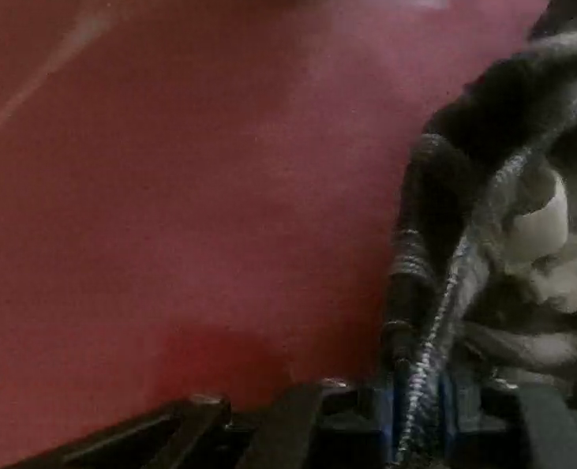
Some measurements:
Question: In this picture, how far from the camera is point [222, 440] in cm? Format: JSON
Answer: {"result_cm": 8.7}

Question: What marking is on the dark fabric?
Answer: The dark fabric has thin, pale stripes.

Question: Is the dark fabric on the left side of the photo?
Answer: No, it's on the right.

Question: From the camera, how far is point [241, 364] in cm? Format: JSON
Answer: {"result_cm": 16.8}

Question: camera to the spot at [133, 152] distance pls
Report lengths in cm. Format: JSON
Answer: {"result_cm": 17.1}

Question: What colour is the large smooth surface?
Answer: The large smooth surface is a dull red.

